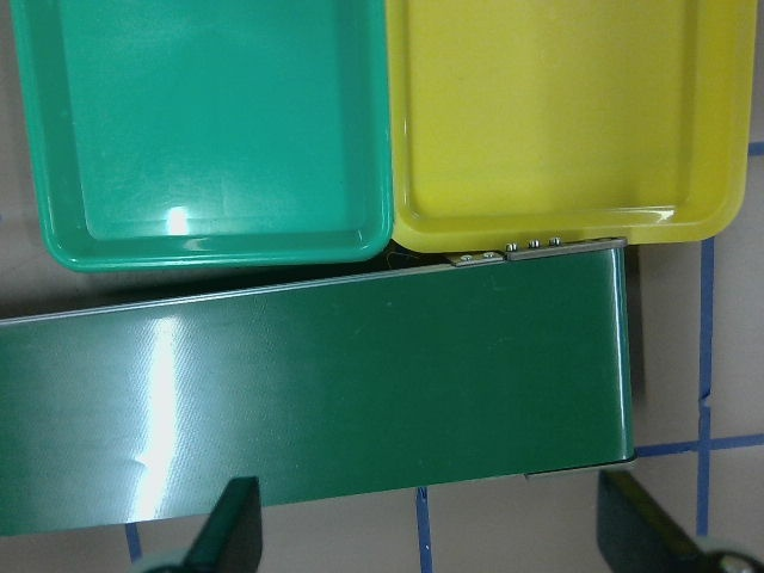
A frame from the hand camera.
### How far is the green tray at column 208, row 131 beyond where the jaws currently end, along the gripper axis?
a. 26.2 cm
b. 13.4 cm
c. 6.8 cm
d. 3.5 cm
a

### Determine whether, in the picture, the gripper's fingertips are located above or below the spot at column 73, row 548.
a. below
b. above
b

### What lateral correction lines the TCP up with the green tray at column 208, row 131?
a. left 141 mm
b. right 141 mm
a

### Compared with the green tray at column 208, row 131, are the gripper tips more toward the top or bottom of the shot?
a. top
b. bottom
b

